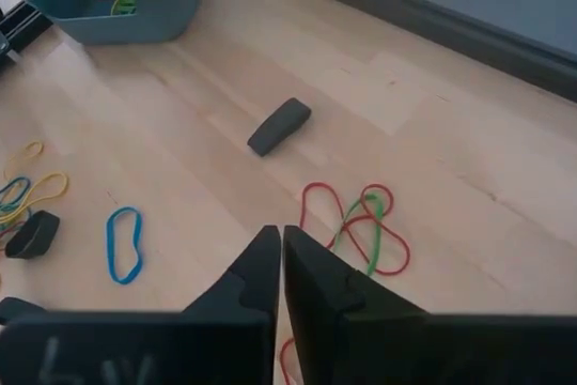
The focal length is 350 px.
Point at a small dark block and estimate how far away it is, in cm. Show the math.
Pixel: (292, 113)
Endpoints: (253, 150), (304, 104)
Apparent span = √((304 − 253)² + (150 − 104)²) = 69 px
Real span ≈ 6.0 cm
Distance from the camera = focal length × real span ÷ apparent span = 350 × 6.0 ÷ 69 = 30.4 cm
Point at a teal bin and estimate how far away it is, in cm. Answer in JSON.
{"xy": [158, 21], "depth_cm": 39.0}
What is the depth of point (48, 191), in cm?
37.5
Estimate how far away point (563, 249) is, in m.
0.221
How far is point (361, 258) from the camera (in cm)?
25.4
